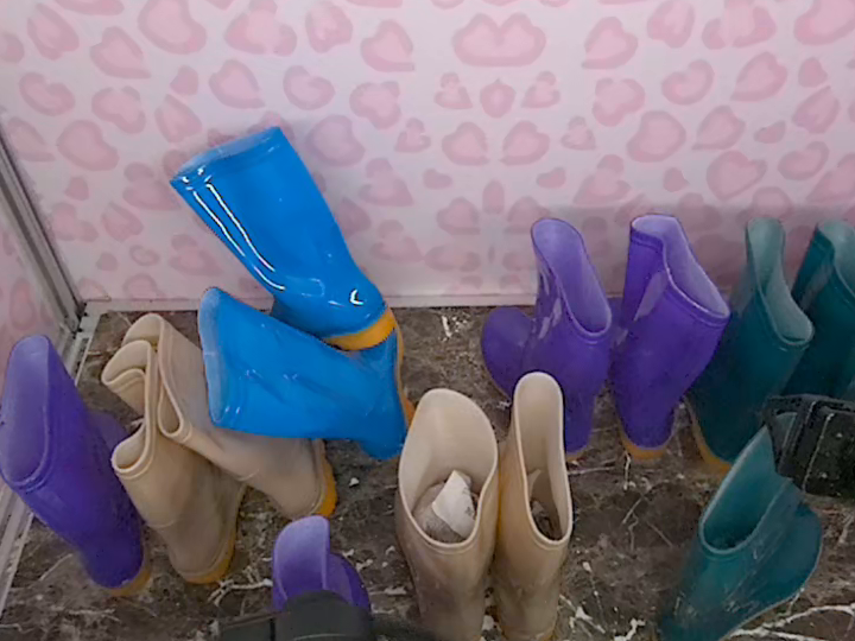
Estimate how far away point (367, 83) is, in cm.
102.4
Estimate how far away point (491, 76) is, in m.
1.021
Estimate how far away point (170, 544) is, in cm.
90.4
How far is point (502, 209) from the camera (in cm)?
115.6
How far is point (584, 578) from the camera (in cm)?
97.0
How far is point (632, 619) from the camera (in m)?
0.933
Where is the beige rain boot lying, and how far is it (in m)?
(450, 452), 0.834 m
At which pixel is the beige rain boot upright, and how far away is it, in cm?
(533, 527), 70.3 cm
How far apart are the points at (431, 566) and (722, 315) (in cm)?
37.0
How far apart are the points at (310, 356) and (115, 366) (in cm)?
24.6
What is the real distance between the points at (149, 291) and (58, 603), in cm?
47.7
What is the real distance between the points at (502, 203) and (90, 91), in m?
0.508
